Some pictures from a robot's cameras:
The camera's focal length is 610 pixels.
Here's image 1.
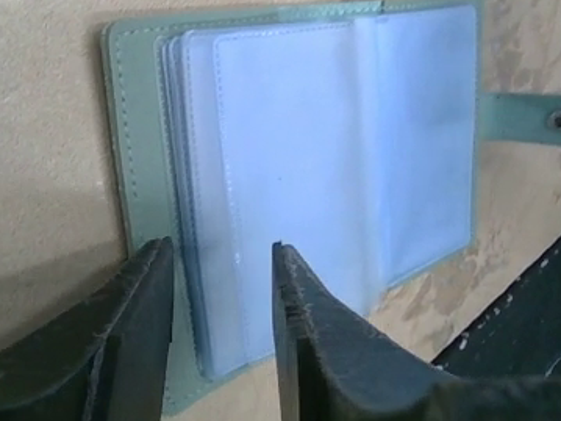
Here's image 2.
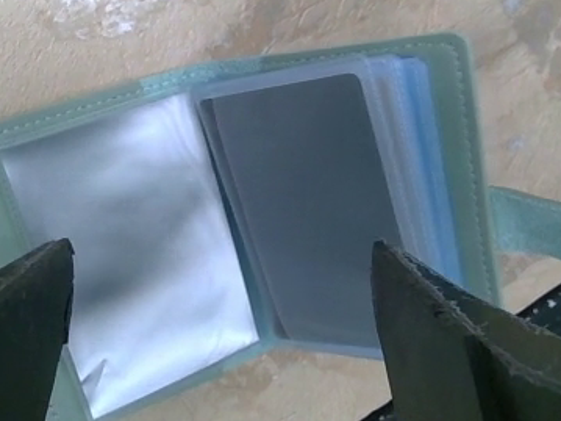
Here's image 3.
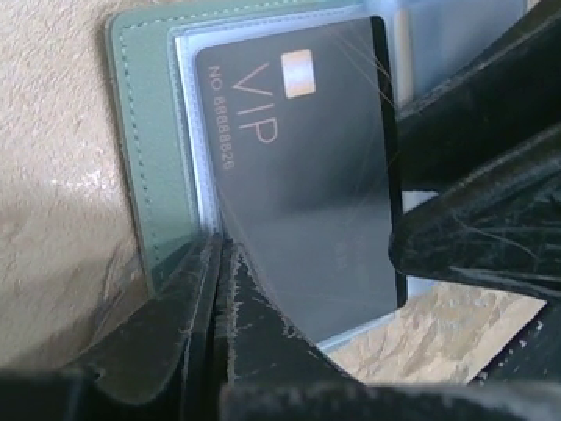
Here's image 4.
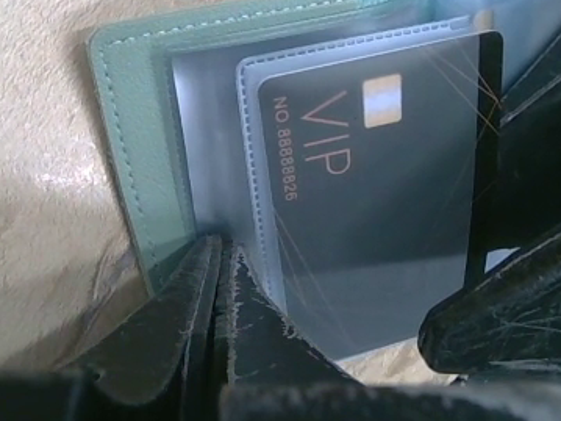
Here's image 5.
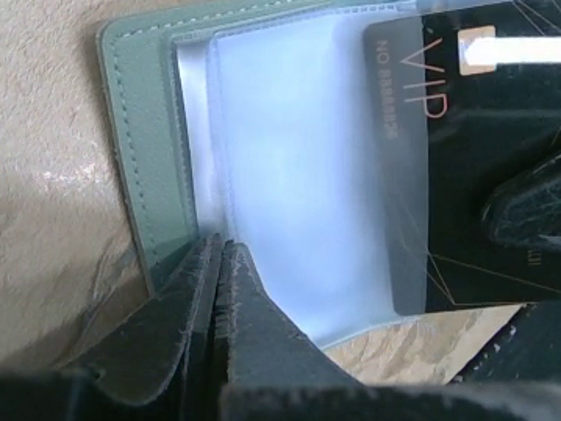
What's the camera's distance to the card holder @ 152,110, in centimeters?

Around 13.1 centimeters.

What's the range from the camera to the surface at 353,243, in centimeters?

It's 16.8 centimeters away.

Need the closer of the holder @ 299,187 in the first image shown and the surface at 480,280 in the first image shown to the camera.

The holder @ 299,187 in the first image shown is the nearer one.

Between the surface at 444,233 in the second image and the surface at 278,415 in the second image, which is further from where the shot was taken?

Looks like the surface at 278,415 in the second image.

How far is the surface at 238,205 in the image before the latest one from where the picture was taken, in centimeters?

Estimated at 14.8 centimeters.

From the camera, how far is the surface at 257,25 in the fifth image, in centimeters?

I'd estimate 13.9 centimeters.

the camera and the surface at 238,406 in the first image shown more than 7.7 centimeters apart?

yes

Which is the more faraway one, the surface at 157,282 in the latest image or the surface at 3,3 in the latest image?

The surface at 157,282 in the latest image, by depth.

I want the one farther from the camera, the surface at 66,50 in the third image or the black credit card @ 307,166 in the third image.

That would be the black credit card @ 307,166 in the third image.

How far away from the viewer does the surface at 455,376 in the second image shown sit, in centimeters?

About 9.3 centimeters.

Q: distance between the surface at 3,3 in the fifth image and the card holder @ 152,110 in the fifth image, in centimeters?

Close to 3.7 centimeters.

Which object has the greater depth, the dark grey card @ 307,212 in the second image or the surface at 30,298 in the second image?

It would be the dark grey card @ 307,212 in the second image.

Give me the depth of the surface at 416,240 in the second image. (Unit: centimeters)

It's about 16.4 centimeters away.

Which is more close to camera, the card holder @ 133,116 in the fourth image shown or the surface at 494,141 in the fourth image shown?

I'd say the card holder @ 133,116 in the fourth image shown.

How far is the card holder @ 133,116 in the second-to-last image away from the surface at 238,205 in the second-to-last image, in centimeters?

Approximately 3.4 centimeters.

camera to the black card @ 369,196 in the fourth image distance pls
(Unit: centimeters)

15.8 centimeters from the camera.

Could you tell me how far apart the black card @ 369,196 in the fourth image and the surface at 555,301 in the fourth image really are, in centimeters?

About 5.4 centimeters.

